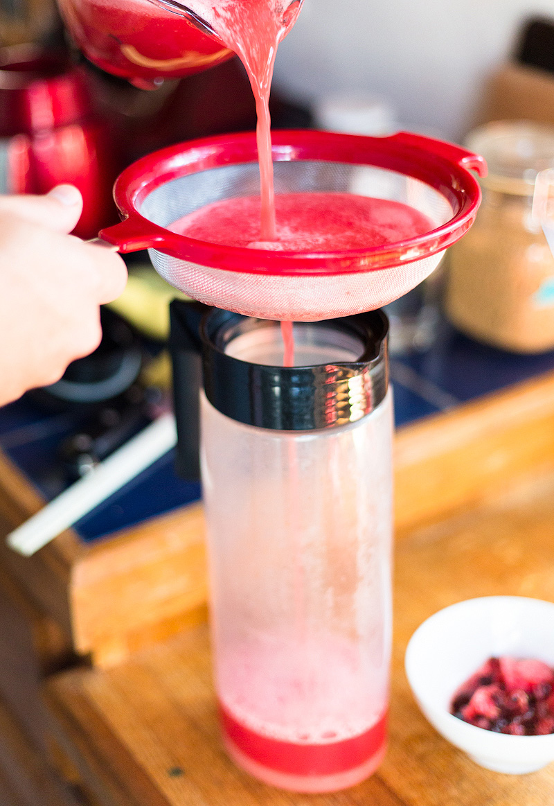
how long the strainer mesh in real life
Report lengths in metres.
0.143 m
Am I right that the blender pitcher seen at (296, 538) is wider than 0.04 m?
Yes
longest dimension the blender pitcher seen at (296, 538)
Report lengths in metres.
0.264 m
